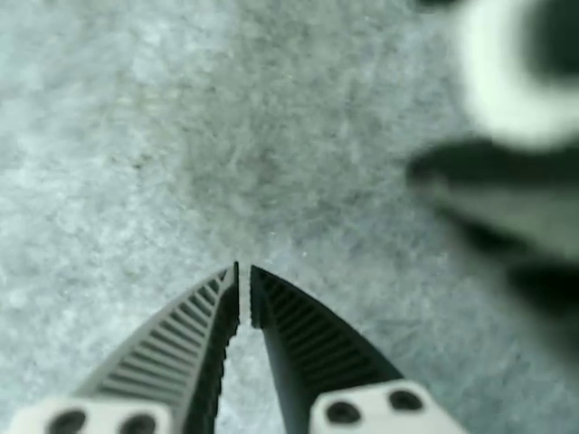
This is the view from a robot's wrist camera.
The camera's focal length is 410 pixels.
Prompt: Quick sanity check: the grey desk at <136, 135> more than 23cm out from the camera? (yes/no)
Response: no

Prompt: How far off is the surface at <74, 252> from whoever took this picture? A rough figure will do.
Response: 14cm

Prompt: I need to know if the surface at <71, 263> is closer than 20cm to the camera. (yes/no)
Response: yes

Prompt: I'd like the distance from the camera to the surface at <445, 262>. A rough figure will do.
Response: 12cm

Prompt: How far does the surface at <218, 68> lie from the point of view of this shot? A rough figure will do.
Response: 12cm

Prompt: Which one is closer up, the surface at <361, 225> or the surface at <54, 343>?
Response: the surface at <361, 225>

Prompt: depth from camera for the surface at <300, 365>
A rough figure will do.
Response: 9cm

